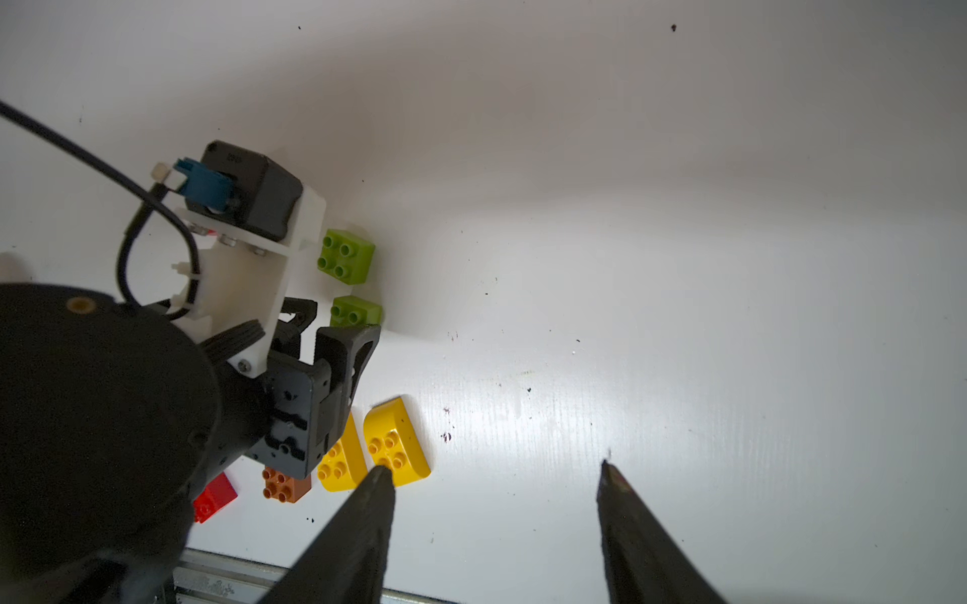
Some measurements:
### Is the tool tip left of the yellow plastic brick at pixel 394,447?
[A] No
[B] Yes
A

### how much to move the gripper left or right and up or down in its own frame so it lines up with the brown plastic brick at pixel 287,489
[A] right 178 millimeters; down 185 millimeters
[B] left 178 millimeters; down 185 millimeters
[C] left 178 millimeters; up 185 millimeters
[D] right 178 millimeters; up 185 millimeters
B

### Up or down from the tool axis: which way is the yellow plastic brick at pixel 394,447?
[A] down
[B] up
A

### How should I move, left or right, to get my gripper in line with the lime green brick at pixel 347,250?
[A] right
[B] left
B

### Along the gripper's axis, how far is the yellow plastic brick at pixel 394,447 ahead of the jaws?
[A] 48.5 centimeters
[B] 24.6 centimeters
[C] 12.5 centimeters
C

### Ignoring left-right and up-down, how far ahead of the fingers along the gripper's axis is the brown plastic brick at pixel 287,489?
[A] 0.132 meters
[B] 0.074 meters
A

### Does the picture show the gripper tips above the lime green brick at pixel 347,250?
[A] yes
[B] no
B

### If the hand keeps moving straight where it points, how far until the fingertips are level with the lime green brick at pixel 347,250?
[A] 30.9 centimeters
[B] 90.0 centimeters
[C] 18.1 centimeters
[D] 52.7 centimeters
C

